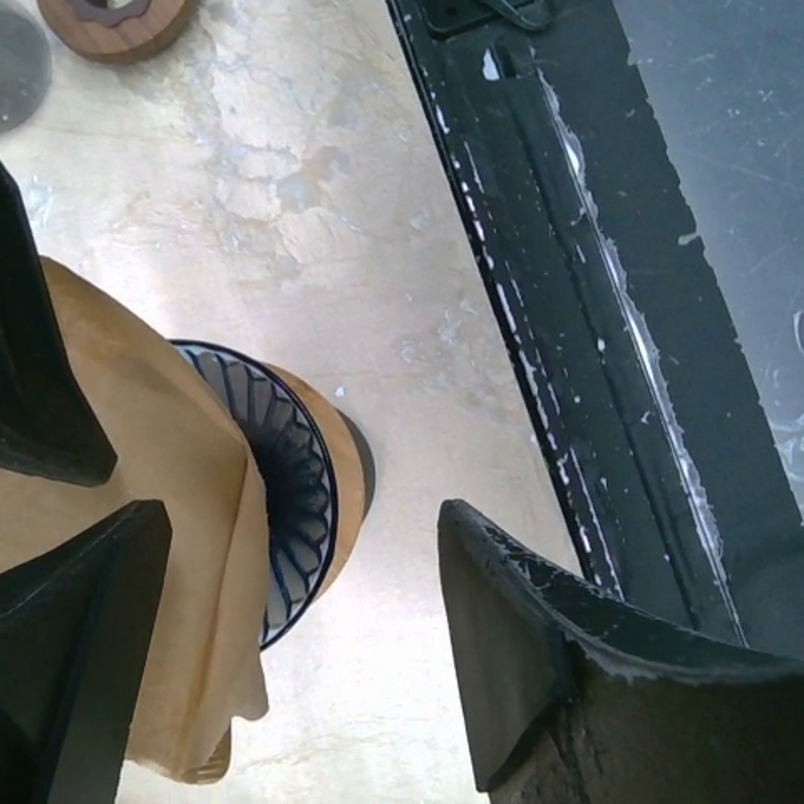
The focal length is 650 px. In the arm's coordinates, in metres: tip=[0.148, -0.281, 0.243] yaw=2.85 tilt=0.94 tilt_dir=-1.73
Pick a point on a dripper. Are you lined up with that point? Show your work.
Dripper: at (293, 555)
Spot straight below the gripper: (326, 508)
Error right in the image: about -0.010 m
Error up in the image: about -0.015 m
Image right, in the arm's axes = (cos(yaw), sin(yaw)) = (cos(2.85), sin(2.85)) = (-0.958, 0.287)
Image up, in the arm's axes = (-sin(yaw), cos(yaw)) = (-0.287, -0.958)
Move = error right * image right + error up * image up = -0.010 * (-0.958, 0.287) + (-0.015) * (-0.287, -0.958) = (0.014, 0.011) m
Target = tip + move = (0.148, -0.281) + (0.014, 0.011) = (0.162, -0.270) m
Length of the move = sqrt(0.014^2 + 0.011^2) = 0.018 m
Lined up (within 0.02 m)? 0.018 < 0.02, so yes
